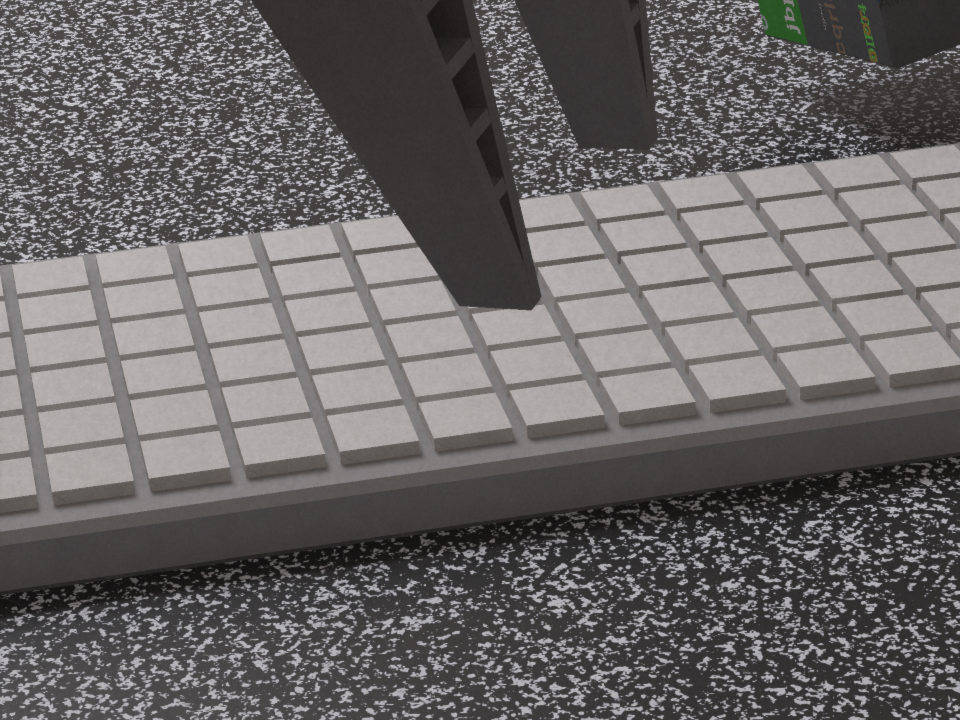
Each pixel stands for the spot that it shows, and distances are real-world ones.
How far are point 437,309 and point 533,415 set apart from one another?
0.06m

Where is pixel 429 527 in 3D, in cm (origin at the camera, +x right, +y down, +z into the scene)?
(-1.0, 3.3, 60.0)

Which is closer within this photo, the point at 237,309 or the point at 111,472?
the point at 111,472

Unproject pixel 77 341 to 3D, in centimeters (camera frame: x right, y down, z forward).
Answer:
(-8.7, -0.4, 65.1)

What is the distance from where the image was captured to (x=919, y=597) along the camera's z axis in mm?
572

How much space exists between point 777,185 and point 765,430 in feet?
0.38

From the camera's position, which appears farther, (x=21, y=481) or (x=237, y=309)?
(x=237, y=309)

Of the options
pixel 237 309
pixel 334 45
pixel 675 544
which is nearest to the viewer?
pixel 334 45

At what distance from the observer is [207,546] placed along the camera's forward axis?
1.941 ft

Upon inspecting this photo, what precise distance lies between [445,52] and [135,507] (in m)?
0.17

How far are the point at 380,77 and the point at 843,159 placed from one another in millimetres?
289

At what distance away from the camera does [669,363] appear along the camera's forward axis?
0.63 meters

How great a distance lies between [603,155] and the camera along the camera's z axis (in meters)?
0.77

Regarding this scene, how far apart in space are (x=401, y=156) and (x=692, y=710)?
0.13 metres

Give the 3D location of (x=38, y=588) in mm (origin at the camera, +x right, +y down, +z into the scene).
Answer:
(-86, 45, 589)

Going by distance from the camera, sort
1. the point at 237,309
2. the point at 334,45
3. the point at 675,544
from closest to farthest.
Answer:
the point at 334,45 < the point at 675,544 < the point at 237,309

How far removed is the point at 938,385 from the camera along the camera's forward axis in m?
0.62

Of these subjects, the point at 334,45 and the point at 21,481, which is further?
the point at 21,481

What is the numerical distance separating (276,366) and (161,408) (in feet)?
0.09

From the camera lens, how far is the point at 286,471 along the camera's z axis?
599 millimetres

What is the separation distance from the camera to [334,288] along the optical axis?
26.32 inches

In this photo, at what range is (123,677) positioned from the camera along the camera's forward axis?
0.56 m

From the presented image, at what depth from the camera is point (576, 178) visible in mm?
761
